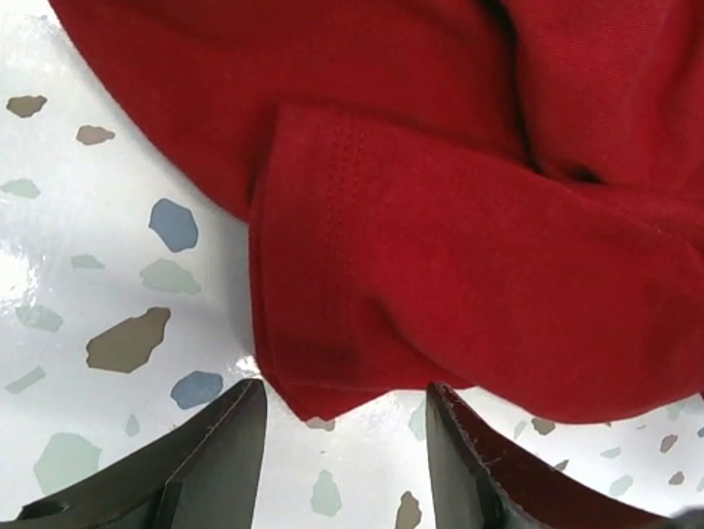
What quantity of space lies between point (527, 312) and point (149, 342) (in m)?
0.12

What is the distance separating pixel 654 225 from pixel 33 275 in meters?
0.19

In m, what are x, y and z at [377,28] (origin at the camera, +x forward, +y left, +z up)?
(0.155, -0.007, 0.062)

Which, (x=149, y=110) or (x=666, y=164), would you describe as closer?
(x=149, y=110)

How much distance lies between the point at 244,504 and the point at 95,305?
0.08 m

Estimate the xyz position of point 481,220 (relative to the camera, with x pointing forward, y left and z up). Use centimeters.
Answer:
(16.3, -3.7, 1.2)

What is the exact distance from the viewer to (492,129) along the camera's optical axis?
175 millimetres

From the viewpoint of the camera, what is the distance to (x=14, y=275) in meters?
0.16

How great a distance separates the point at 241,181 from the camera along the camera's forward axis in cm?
15.7

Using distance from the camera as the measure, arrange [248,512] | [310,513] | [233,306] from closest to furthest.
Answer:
[248,512] < [233,306] < [310,513]

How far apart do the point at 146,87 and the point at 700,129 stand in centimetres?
17.9

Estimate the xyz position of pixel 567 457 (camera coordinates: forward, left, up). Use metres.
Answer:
(0.240, -0.093, -0.083)

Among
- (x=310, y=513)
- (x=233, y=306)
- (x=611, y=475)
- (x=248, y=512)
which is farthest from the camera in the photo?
(x=611, y=475)

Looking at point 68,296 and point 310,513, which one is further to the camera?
point 310,513

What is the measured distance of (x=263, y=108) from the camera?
155 millimetres

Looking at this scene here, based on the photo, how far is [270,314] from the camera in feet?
0.53

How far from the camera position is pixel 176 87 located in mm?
150

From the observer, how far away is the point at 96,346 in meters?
0.17

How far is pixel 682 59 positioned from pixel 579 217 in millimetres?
76

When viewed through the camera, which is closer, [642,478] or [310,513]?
[310,513]

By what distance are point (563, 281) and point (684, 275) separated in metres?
0.06

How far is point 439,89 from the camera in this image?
6.54 inches

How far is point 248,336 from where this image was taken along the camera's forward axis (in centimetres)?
18.1
